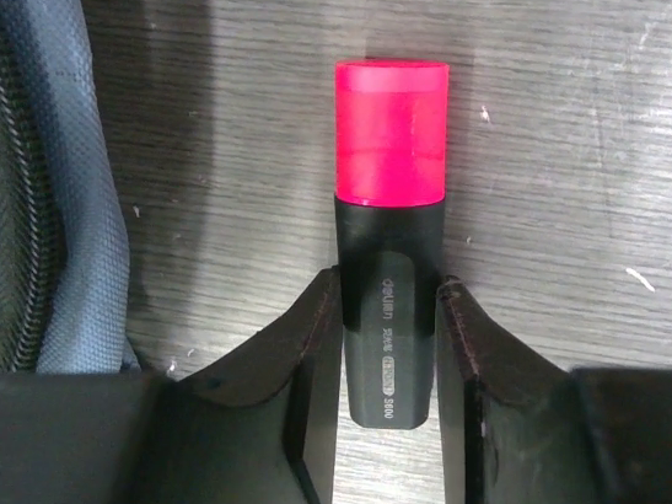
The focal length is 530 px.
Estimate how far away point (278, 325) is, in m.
0.102
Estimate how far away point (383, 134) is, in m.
0.118
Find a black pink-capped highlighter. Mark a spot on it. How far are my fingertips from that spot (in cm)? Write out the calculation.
Where the fingertips would meet: pixel (388, 286), depth ≈ 14.9 cm
Black pink-capped highlighter: pixel (392, 91), depth ≈ 11.5 cm
Ahead = object depth − fingertip depth = 11.5 − 14.9 = -3.4 cm
Right of the fingertips ≈ 0.2 cm
Down from the fingertips ≈ -4.6 cm
Total distance = √(ahead² + right² + down²) = √((-3.4)² + 0.2² + (-4.6)²) = 5.7 cm
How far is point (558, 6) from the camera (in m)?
0.121
